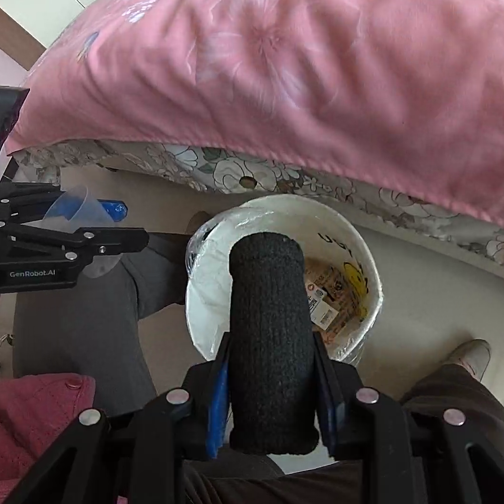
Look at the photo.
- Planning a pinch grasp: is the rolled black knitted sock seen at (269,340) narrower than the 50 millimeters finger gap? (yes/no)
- Yes.
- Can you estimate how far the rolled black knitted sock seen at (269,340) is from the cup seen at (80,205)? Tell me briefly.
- 187 millimeters
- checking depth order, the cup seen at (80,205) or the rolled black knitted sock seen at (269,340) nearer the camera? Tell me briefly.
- the rolled black knitted sock
